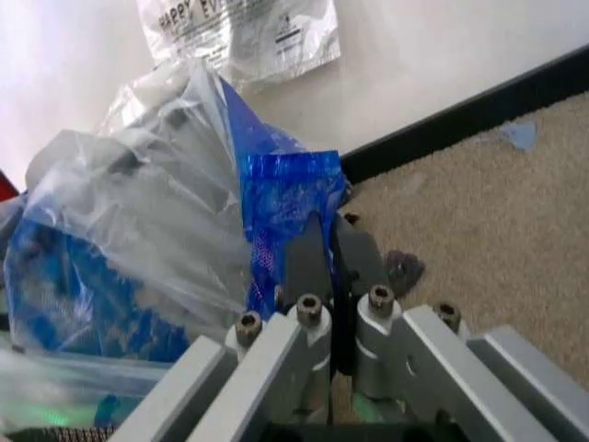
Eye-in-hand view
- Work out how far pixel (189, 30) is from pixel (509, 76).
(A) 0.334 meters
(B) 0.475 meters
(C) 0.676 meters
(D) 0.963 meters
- B
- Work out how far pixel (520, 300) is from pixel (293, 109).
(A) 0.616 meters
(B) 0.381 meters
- B
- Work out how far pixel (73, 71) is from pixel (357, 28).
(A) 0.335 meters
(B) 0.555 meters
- B
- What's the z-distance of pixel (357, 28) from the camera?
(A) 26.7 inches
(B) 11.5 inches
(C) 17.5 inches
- C
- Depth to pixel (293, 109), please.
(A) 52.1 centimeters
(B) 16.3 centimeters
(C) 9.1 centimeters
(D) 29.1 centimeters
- A
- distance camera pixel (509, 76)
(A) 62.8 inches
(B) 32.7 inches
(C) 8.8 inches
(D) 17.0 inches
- D
